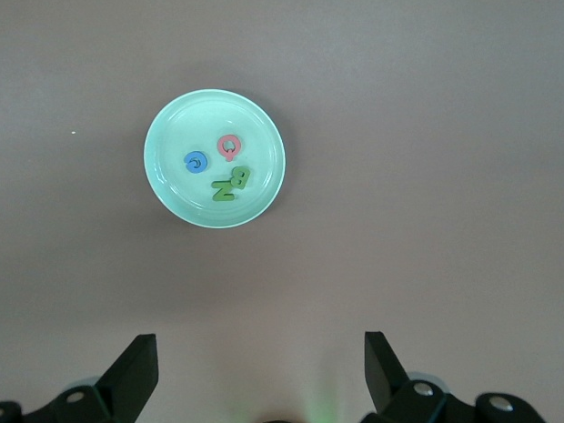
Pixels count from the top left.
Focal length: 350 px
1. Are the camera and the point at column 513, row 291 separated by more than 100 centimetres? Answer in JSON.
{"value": false}
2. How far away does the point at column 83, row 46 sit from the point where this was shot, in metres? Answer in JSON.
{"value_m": 0.469}
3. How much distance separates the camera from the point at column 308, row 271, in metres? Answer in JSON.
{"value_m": 0.588}
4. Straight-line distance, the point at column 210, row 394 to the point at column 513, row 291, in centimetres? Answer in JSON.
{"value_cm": 58.5}
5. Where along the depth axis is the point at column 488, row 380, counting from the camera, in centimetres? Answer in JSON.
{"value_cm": 67.6}
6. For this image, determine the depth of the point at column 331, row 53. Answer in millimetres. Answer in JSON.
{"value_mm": 480}
